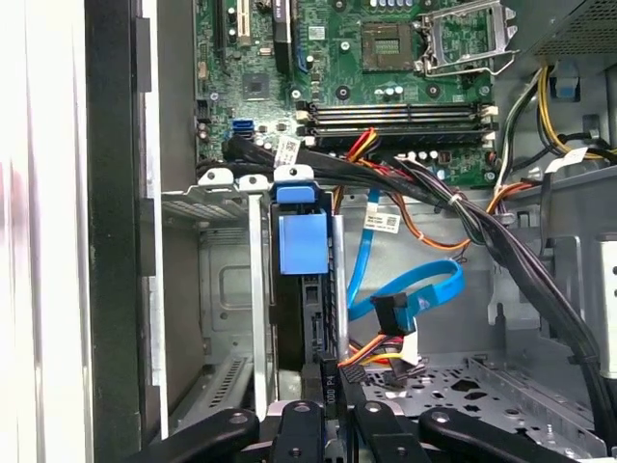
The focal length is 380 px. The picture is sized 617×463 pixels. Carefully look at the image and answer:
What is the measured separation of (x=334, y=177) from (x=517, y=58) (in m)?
0.18

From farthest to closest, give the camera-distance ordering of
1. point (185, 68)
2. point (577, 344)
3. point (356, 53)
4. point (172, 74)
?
point (356, 53)
point (185, 68)
point (172, 74)
point (577, 344)

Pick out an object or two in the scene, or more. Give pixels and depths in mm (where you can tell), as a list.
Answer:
- black plug (328,385)
- table (39,242): 323 mm

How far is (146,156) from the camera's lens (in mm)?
156

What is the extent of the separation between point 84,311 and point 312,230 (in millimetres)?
253

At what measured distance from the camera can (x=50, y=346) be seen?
1.050 ft

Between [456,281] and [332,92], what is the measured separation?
0.20 meters

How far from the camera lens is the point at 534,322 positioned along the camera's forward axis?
0.880 feet

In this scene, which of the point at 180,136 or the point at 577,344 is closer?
the point at 577,344

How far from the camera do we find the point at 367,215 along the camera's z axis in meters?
0.27

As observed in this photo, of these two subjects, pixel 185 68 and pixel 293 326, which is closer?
pixel 293 326

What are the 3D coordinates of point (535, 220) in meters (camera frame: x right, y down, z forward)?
(0.164, -0.011, 0.271)

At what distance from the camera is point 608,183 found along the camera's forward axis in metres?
0.20

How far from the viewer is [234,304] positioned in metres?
0.32

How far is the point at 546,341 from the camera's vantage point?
263mm

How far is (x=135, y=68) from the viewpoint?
15.5 centimetres

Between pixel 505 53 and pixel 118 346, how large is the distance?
325mm

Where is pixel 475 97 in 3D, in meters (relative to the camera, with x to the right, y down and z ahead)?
(0.141, -0.114, 0.315)
